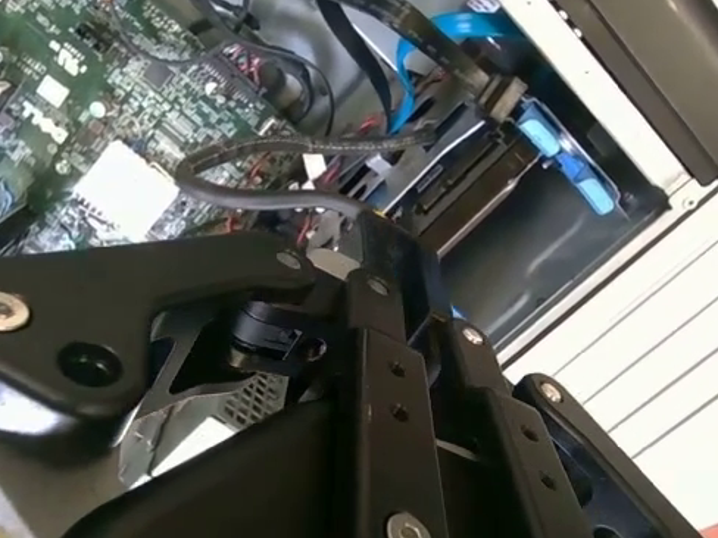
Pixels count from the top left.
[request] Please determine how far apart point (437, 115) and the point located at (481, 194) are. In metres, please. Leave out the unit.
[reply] 0.042
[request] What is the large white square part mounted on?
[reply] The green circuit board
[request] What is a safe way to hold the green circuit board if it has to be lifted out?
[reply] By its edges, with power off
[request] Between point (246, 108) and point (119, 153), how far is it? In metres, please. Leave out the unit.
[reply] 0.077
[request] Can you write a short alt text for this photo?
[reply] A black robotic gripper reaches over the inside of an open computer case.
